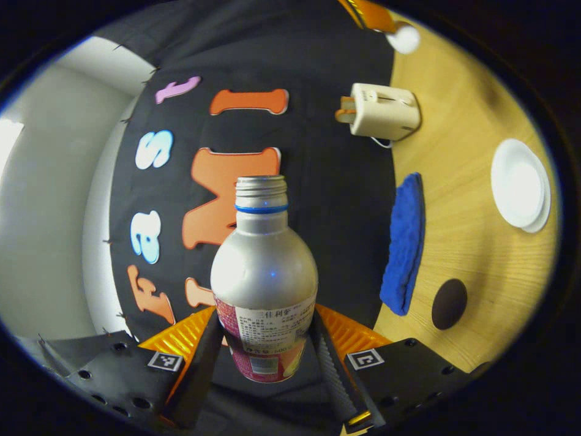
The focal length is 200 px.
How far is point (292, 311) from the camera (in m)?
0.09
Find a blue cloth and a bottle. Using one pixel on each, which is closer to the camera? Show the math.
Blue cloth: at (407, 218), depth ≈ 36.5 cm
Bottle: at (263, 271), depth ≈ 8.6 cm
Depths: 8.6 < 36.5
Closer: bottle
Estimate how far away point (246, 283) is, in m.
0.09
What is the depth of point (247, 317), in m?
0.09
